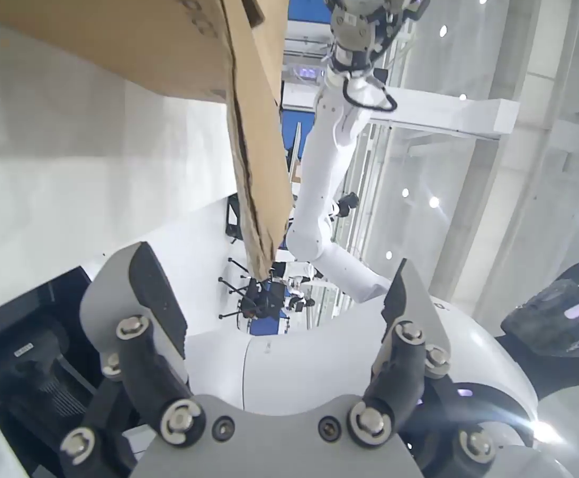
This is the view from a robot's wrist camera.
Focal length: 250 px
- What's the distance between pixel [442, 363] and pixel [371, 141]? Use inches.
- I get 264.7 in.
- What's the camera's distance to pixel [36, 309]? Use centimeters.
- About 56.2 cm from the camera.
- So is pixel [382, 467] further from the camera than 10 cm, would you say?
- no
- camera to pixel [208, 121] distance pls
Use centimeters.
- The depth is 52.7 cm.
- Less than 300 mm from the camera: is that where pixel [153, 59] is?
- yes
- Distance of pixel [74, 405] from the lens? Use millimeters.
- Somewhere near 564 mm.
